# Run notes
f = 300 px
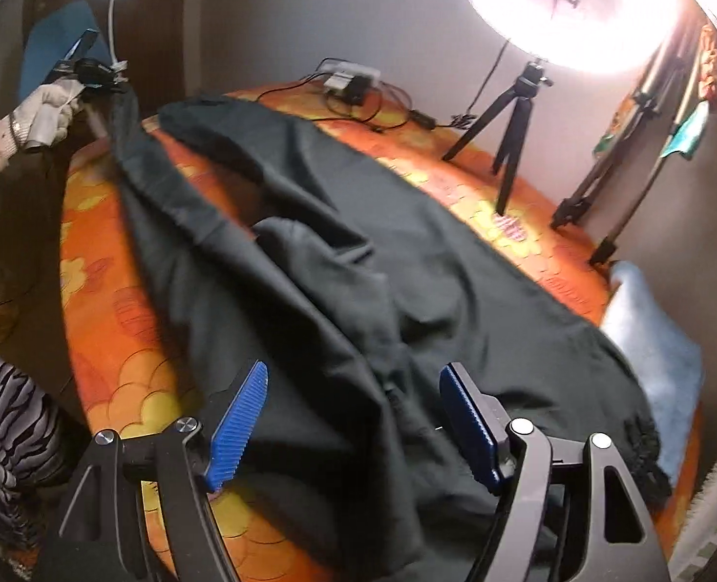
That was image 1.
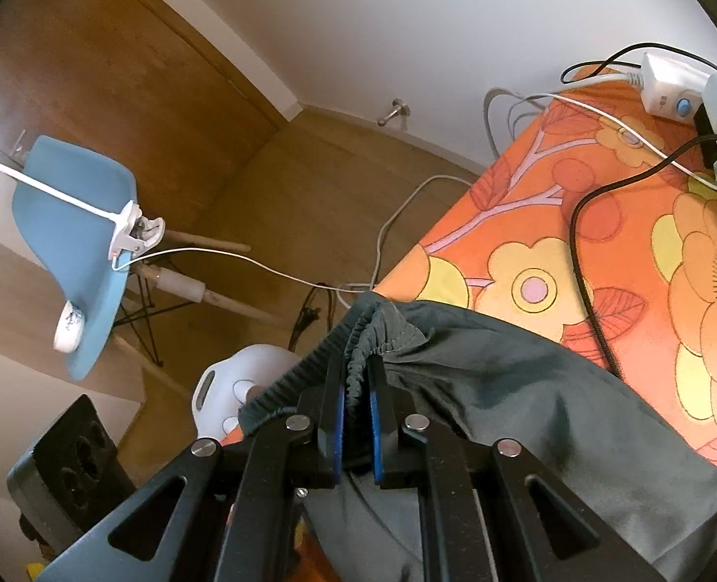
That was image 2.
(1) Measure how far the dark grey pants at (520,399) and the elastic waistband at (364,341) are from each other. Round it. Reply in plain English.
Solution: The estimated distance from the elastic waistband at (364,341) to the dark grey pants at (520,399) is 7 cm.
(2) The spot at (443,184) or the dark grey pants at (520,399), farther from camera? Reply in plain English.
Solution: For the spot at (443,184) versus the dark grey pants at (520,399), the deeper object is the spot at (443,184).
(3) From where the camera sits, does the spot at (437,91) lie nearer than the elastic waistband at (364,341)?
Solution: no
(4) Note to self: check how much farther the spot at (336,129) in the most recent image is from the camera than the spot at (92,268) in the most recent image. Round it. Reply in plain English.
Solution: The depth of the spot at (336,129) in the most recent image minus the depth of the spot at (92,268) in the most recent image comes out to 48 cm.
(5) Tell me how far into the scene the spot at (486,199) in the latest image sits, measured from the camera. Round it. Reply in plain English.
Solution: The distance between the lens and the spot at (486,199) in the latest image is 16 cm.
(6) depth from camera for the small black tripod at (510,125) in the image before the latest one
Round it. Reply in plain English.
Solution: The camera depth at the small black tripod at (510,125) in the image before the latest one is 32 cm.
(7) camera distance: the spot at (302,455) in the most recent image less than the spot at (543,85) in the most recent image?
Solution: yes
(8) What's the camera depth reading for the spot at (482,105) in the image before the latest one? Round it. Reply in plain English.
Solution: From where the picture was taken, the spot at (482,105) in the image before the latest one is about 41 cm away.
